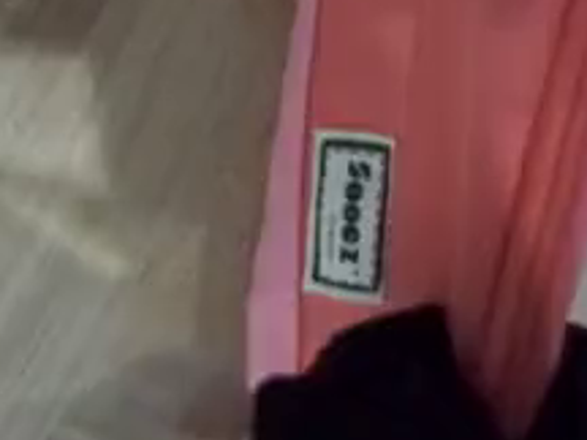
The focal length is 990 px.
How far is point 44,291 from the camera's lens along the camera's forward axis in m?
0.246

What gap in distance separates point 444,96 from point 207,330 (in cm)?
10.1

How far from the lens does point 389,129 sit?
19.8cm

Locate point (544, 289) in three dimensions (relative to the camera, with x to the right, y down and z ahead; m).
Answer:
(0.043, 0.012, 0.172)

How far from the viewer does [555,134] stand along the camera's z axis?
0.172 m

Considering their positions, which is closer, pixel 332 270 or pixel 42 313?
pixel 332 270

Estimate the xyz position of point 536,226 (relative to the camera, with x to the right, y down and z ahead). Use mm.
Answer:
(41, 1, 172)

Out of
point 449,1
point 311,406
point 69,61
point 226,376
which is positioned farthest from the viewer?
point 226,376

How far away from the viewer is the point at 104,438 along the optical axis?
255 millimetres

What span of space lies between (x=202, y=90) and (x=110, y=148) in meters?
0.027

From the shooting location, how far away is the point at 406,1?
199 millimetres

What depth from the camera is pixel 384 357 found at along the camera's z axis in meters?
0.171

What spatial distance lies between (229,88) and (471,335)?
10.5cm

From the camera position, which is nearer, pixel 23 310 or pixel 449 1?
pixel 449 1

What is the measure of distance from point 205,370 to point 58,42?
9.2 centimetres

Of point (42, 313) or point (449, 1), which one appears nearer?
point (449, 1)

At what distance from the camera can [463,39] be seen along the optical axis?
0.600 ft

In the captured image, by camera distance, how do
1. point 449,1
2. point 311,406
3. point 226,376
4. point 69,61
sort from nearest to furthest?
point 311,406
point 449,1
point 69,61
point 226,376

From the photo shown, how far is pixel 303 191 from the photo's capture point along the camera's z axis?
0.682 feet

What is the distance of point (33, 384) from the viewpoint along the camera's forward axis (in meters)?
0.249

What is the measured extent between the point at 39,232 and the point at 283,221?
65 mm

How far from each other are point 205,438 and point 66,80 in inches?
3.95

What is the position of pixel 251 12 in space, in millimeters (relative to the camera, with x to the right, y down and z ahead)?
(-11, -52, 249)
